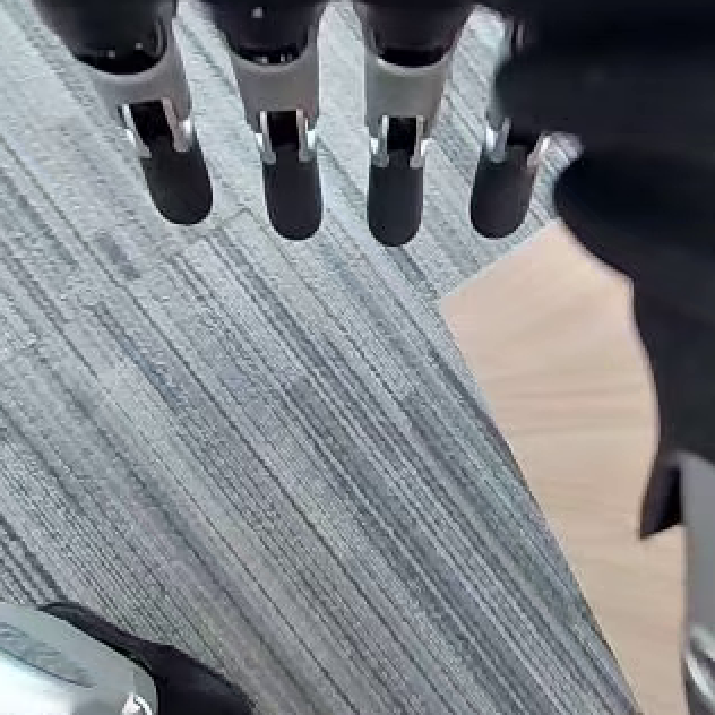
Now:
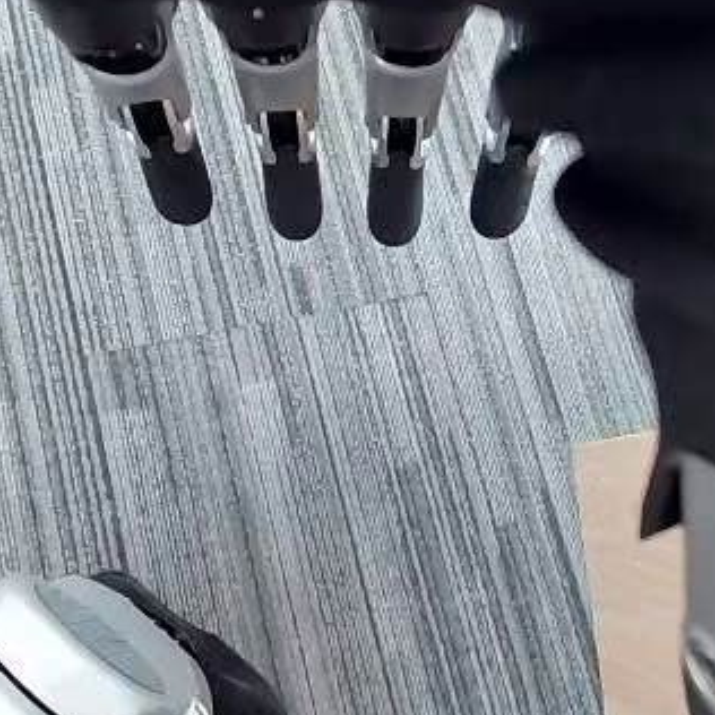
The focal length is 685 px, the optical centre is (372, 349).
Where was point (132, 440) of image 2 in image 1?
[10, 474]
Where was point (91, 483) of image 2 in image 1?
out of view
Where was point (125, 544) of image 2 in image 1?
[51, 573]
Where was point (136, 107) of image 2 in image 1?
on the gripper
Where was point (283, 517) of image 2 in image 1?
[196, 481]
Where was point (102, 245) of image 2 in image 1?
out of view
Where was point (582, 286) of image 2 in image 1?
hidden
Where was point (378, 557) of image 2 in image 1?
[301, 478]
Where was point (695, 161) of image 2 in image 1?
on the gripper
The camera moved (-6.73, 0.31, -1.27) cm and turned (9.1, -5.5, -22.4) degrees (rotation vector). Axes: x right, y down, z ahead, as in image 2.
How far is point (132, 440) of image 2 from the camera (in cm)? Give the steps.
Match in image 1: (10, 474)
Lens distortion: small
With the camera's turn undone = (10, 474) rotated by (-9.1, 5.5, 22.4) degrees = (41, 444)
Shift in x = 41 - 132 = -91 px
Pixels from centre = 41 - 372 = -331 px
Depth = (focal length * move right - pixels from centre * move ahead) / shift = (685 * (-6.73) - (-331) * (-1.27)) / (-91) = (-4610.05 - 420.37) / (-91) = -5030.42 / (-91) = 55.3 cm
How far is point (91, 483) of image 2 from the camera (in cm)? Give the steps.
Match in image 1: out of view, so can't triangulate
Depth ~ 53.8 cm
